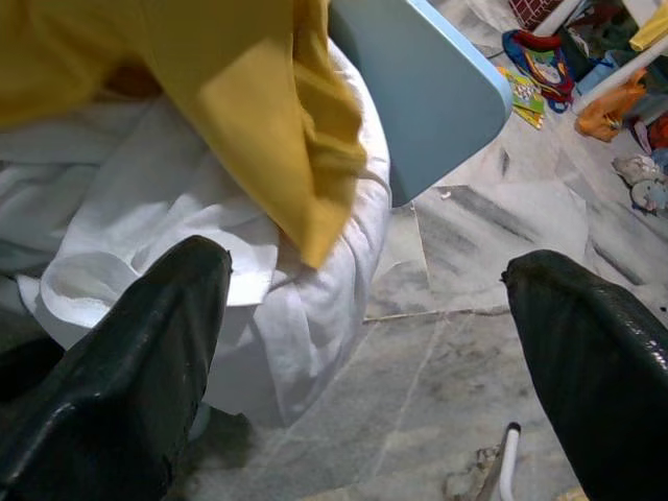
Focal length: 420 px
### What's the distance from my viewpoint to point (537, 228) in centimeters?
125.2

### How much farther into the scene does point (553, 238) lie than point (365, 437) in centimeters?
44.0

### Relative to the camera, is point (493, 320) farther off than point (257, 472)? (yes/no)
yes

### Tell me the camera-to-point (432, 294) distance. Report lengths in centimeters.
101.2

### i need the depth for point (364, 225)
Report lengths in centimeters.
31.4

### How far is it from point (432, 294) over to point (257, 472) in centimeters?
53.8

